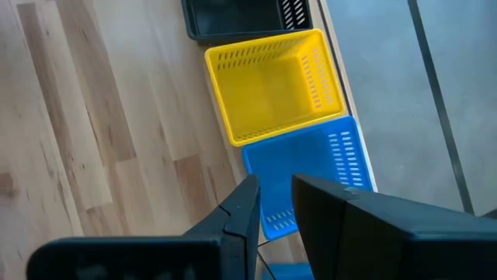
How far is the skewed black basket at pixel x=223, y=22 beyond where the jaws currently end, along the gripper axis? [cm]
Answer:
33.3
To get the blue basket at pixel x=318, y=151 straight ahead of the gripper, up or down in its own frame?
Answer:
down
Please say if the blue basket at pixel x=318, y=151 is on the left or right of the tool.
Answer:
right
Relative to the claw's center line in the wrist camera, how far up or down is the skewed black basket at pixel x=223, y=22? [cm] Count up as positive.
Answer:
9.2
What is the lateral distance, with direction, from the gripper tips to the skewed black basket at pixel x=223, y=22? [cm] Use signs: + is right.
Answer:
-5.7
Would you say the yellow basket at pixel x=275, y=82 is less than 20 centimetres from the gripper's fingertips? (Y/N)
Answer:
N
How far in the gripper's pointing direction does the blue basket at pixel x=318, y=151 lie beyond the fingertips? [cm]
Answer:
25.4
